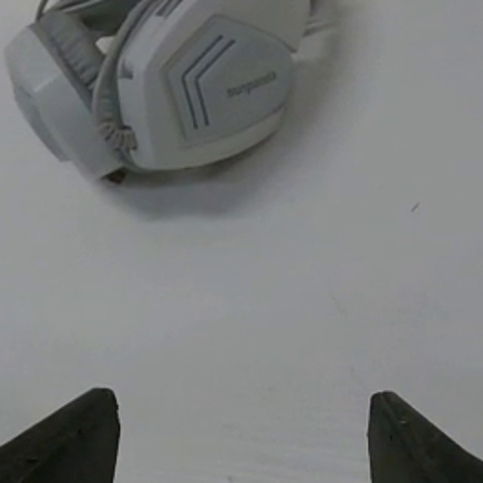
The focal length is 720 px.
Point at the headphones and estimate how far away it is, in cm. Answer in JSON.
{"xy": [205, 10], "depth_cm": 35.1}
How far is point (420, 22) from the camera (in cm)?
42.2
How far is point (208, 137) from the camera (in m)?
0.37
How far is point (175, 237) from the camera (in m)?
0.41
